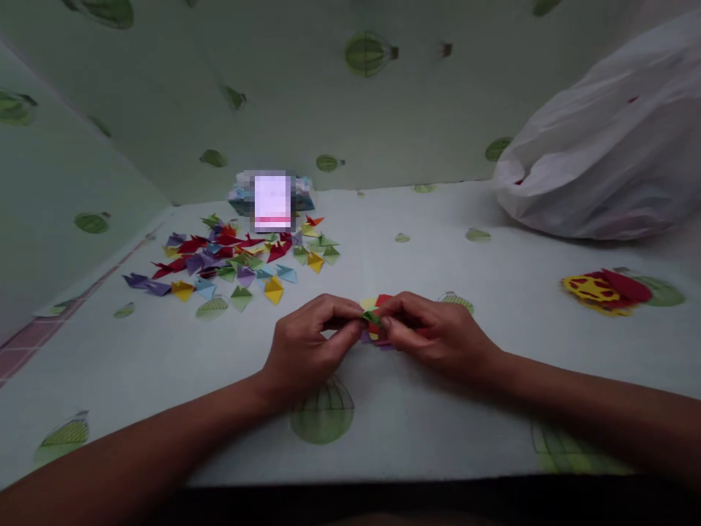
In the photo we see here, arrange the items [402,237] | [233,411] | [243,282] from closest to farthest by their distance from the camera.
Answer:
1. [233,411]
2. [243,282]
3. [402,237]

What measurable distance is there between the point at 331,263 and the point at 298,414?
256mm

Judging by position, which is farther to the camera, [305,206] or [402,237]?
[305,206]

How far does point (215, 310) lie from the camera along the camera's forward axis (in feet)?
1.10

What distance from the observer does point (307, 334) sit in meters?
0.18

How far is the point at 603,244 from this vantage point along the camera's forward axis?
0.36m

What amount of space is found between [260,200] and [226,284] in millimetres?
273

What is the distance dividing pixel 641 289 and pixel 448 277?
0.790 feet

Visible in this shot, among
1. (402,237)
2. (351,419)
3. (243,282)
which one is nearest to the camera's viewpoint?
(351,419)

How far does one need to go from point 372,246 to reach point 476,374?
0.965 ft

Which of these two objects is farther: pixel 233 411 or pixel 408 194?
pixel 408 194

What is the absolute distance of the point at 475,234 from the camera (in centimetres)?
41.1

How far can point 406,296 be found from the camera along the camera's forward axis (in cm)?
19.7

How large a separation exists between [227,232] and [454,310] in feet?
1.51

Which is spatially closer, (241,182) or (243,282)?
(243,282)

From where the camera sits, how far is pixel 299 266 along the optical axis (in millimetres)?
388

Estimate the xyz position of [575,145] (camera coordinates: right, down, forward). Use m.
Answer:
(0.337, -0.233, 0.335)

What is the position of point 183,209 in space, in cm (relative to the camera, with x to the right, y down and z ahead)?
(-42.6, -18.2, 60.0)

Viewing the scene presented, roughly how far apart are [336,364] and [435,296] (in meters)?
0.19

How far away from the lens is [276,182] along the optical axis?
0.52m

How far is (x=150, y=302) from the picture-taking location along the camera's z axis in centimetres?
35.9

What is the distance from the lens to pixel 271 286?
0.34 metres

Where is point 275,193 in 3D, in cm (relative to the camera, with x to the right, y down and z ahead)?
(-16.6, -20.4, 51.6)
